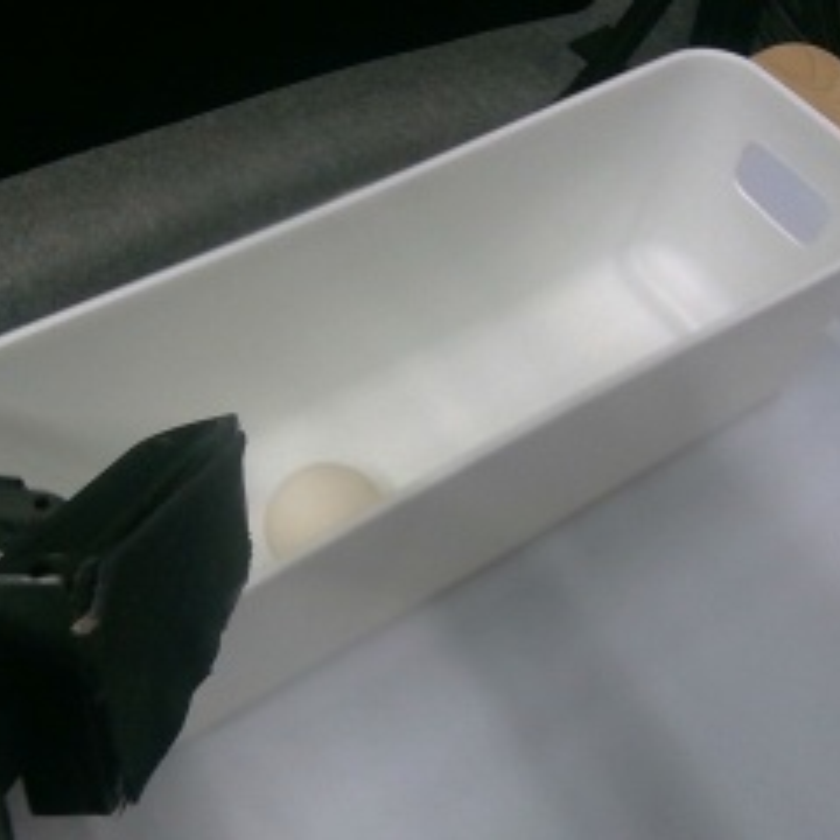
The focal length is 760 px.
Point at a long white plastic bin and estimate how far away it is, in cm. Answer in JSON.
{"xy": [505, 323], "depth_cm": 31.1}
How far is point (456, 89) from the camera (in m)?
1.44
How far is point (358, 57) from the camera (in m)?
1.23
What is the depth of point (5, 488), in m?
0.17
